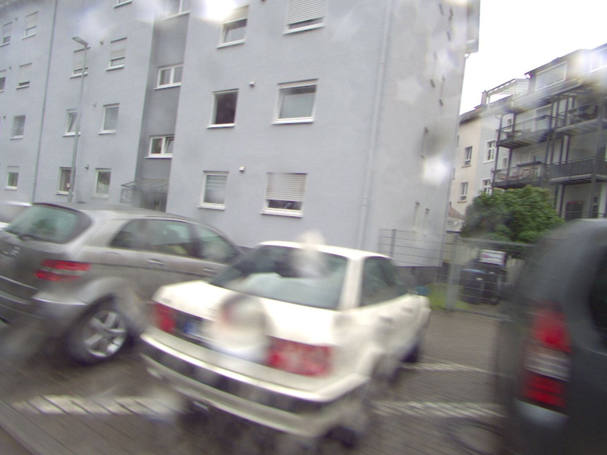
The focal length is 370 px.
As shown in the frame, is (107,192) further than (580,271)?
Yes

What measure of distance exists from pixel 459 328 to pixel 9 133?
2465cm

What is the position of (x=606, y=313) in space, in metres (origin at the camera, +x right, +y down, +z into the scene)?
(1.48, 0.41, 1.90)

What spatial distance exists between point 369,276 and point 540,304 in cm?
125

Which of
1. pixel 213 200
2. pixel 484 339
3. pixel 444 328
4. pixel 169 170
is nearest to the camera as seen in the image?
pixel 484 339

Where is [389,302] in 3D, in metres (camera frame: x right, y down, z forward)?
(0.74, 0.63, 3.30)

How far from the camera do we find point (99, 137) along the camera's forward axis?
16.3 meters

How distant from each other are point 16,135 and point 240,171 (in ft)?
55.3

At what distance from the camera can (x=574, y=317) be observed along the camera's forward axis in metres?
1.98

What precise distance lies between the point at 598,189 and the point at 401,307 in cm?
2976

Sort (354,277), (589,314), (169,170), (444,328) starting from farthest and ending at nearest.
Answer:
(169,170)
(444,328)
(354,277)
(589,314)

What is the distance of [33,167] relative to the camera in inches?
748

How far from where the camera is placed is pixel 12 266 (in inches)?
143

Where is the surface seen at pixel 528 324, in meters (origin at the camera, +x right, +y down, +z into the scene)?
(1.33, 0.55, 2.27)

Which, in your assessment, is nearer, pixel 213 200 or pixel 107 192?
pixel 213 200

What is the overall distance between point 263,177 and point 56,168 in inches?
492

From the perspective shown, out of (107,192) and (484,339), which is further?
(107,192)

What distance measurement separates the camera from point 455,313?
955cm

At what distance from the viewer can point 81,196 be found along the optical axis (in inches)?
658

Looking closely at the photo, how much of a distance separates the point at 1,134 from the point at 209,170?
16.7 meters

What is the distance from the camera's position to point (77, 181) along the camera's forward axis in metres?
16.9

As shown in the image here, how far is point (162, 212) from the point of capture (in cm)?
1451

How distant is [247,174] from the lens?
1217cm
